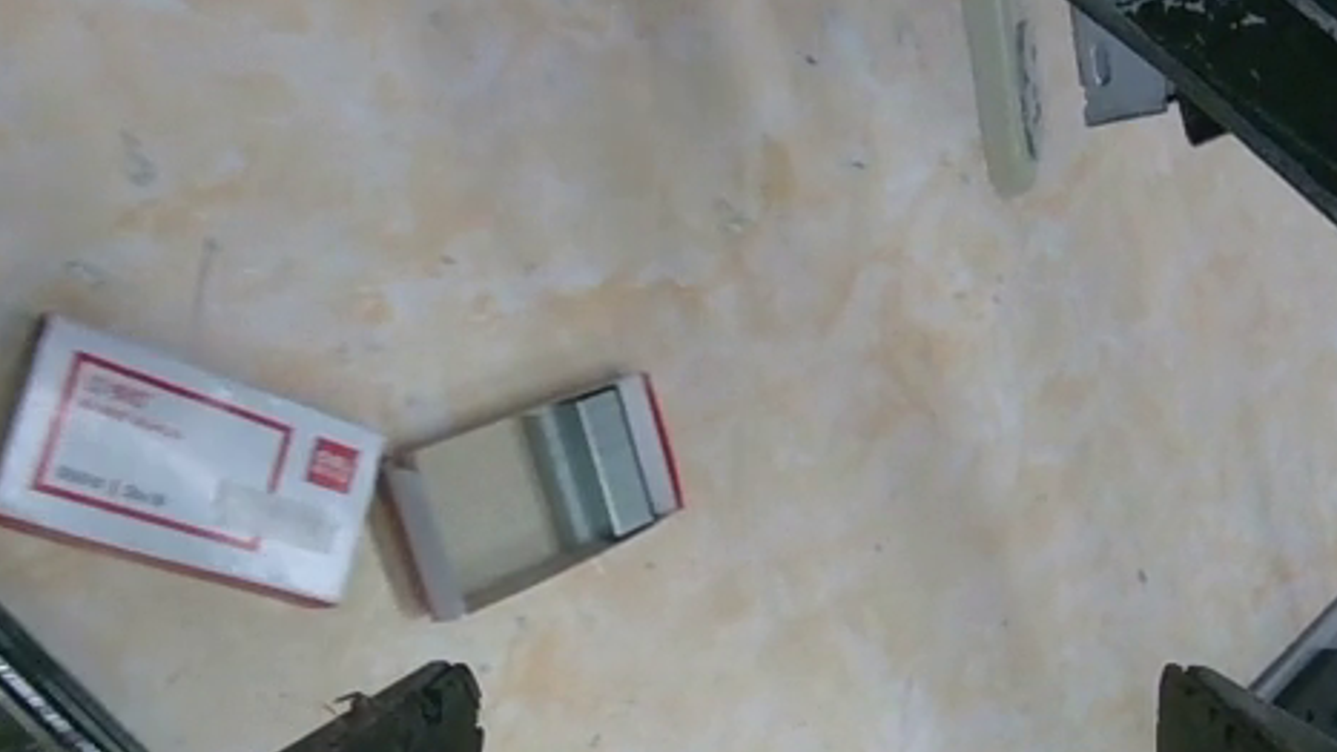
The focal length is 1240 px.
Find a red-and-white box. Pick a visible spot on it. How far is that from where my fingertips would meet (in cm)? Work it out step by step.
Where the fingertips would meet: pixel (815, 698), depth ≈ 14.9 cm
Red-and-white box: pixel (173, 466), depth ≈ 23.8 cm
Forward = object depth − fingertip depth = 23.8 − 14.9 = 8.9 cm
Right of the fingertips ≈ -12.4 cm
Down from the fingertips ≈ -3.3 cm
Straight-line distance = √(forward² + right² + down²) = √(8.9² + (-12.4)² + (-3.3)²) = 15.6 cm
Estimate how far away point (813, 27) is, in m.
0.372
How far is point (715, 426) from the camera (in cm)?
34.9
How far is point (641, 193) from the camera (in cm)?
33.0
